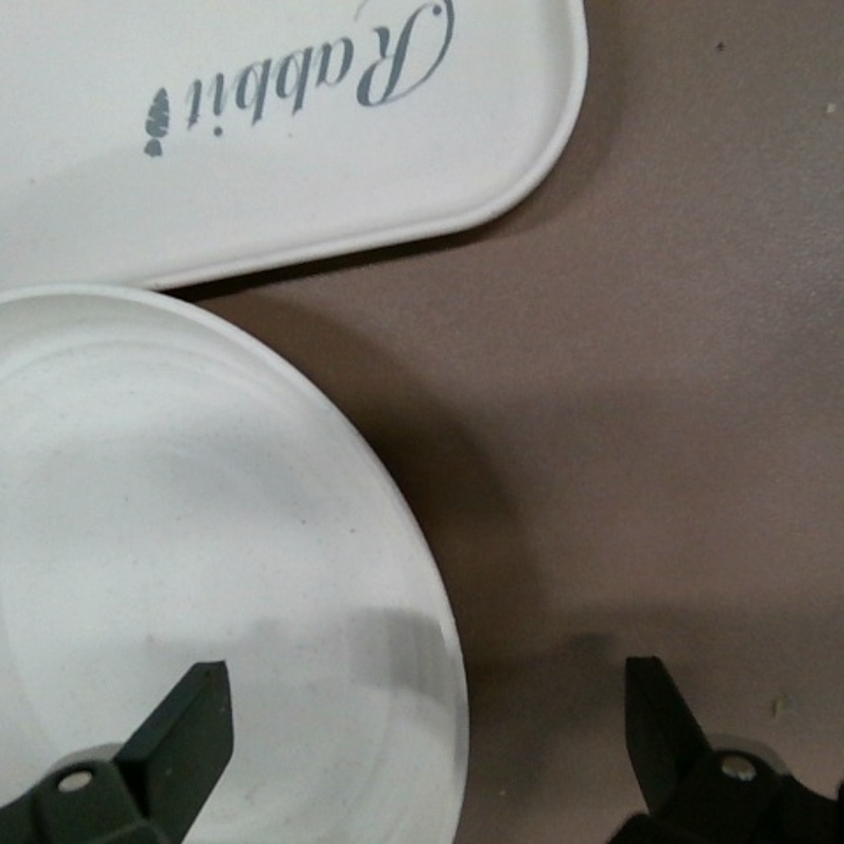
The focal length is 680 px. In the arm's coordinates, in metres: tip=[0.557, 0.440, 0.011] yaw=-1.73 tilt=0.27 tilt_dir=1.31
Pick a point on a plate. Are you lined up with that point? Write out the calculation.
Plate: at (136, 526)
Going straight down, the gripper lands at: (429, 672)
Offset right in the image: about -0.088 m
Offset up in the image: about 0.030 m
Image right, in the arm's axes = (cos(yaw), sin(yaw)) = (cos(-1.73), sin(-1.73)) = (-0.159, -0.987)
Image up, in the arm's axes = (-sin(yaw), cos(yaw)) = (0.987, -0.159)
Move = offset right * image right + offset up * image up = -0.088 * (-0.159, -0.987) + 0.030 * (0.987, -0.159) = (0.044, 0.082) m
New position = tip + move = (0.557, 0.440) + (0.044, 0.082) = (0.601, 0.522) m
Length of the move = sqrt(0.044^2 + 0.082^2) = 0.093 m
Lined up (within 0.02 m)? 0.093 >= 0.02, so no
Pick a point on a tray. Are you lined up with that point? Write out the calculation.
Tray: at (173, 159)
Going straight down, the gripper lands at: (429, 672)
Offset right in the image: about -0.068 m
Offset up in the image: about 0.129 m
Image right, in the arm's axes = (cos(yaw), sin(yaw)) = (cos(-1.73), sin(-1.73)) = (-0.159, -0.987)
Image up, in the arm's axes = (-sin(yaw), cos(yaw)) = (0.987, -0.159)
Move = offset right * image right + offset up * image up = -0.068 * (-0.159, -0.987) + 0.129 * (0.987, -0.159) = (0.138, 0.047) m
New position = tip + move = (0.557, 0.440) + (0.138, 0.047) = (0.695, 0.487) m
Length of the move = sqrt(0.138^2 + 0.047^2) = 0.146 m
Lined up (within 0.02 m)? 0.146 >= 0.02, so no
